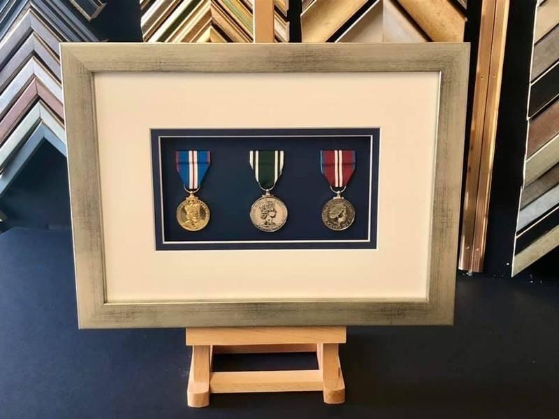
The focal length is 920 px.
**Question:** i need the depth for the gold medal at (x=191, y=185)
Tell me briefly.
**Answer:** Roughly 846 millimeters.

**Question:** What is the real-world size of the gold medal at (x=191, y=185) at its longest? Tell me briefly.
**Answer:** I'd put the gold medal at (x=191, y=185) at 74 millimeters.

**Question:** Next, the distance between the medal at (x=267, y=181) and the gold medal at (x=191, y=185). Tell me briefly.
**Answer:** Around 69 millimeters, point to point.

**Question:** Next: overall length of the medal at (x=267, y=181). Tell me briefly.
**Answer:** Probably 75 millimeters.

